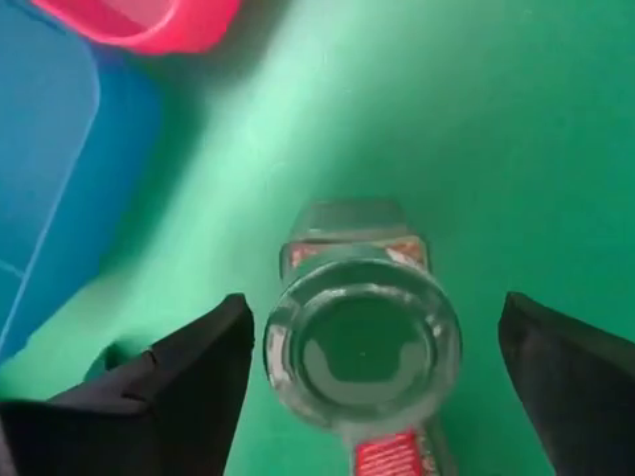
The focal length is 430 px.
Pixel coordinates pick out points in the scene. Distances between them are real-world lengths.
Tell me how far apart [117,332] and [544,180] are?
217 millimetres

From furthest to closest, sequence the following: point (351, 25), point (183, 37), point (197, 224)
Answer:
point (197, 224)
point (351, 25)
point (183, 37)

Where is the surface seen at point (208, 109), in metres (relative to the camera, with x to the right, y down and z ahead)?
(-0.048, -0.056, 0.189)

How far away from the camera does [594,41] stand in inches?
6.88

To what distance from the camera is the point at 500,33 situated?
176 mm

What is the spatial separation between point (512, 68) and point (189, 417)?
182 mm

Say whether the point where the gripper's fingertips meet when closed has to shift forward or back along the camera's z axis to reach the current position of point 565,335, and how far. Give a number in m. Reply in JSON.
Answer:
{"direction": "back", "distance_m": 0.031}

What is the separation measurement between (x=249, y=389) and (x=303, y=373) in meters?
0.14

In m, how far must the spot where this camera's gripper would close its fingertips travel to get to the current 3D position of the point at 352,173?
0.10

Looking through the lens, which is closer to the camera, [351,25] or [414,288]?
[414,288]

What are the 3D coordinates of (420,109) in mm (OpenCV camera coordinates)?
(45, -56, 185)

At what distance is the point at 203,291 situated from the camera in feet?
0.69

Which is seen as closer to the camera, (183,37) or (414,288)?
(414,288)

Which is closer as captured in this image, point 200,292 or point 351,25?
point 351,25

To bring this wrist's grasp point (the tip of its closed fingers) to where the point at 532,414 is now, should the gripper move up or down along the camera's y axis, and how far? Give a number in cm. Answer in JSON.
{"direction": "down", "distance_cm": 1.8}

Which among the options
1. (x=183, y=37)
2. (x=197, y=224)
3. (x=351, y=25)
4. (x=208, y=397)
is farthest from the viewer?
(x=197, y=224)

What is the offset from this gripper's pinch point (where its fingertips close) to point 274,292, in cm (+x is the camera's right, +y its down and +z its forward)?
(-3.5, 0.6, 9.8)

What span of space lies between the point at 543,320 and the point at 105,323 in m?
0.20

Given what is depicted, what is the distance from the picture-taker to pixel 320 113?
0.19m

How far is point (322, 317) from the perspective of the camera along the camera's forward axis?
0.305ft

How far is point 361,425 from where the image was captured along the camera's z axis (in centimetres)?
9.7

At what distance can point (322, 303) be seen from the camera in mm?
92

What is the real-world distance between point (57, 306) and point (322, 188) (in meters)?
0.12

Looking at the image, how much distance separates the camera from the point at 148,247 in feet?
0.67

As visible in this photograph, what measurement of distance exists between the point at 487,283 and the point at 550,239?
35 millimetres

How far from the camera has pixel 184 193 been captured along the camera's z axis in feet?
0.65

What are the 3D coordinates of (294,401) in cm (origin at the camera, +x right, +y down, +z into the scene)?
(-0.5, 3.7, 9.6)
